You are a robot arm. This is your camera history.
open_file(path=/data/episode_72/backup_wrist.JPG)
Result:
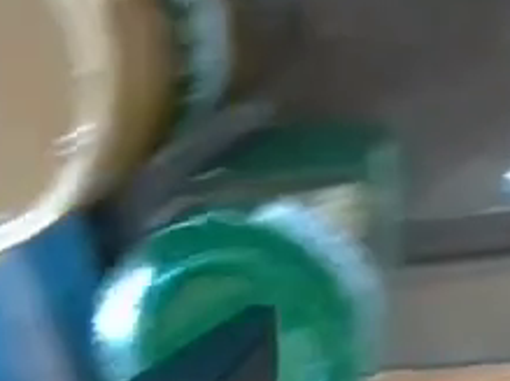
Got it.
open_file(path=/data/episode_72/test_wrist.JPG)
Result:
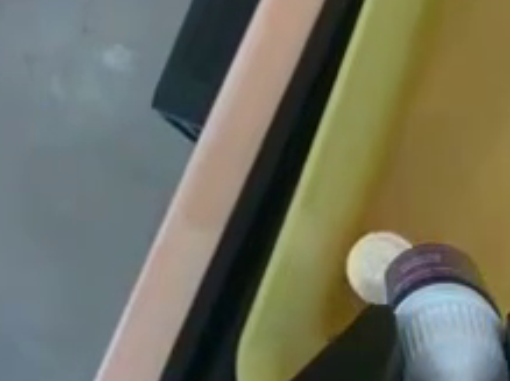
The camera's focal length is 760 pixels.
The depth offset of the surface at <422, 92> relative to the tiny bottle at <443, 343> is 0.11m.
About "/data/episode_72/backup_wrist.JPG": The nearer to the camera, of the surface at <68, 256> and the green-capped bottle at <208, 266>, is the green-capped bottle at <208, 266>.
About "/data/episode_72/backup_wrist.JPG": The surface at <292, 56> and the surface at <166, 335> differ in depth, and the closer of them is the surface at <166, 335>.
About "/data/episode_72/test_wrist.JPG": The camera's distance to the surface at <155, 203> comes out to 1.11m.
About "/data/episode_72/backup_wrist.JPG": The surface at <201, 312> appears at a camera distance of 0.12m.
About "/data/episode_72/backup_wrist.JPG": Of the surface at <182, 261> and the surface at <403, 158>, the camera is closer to the surface at <182, 261>.
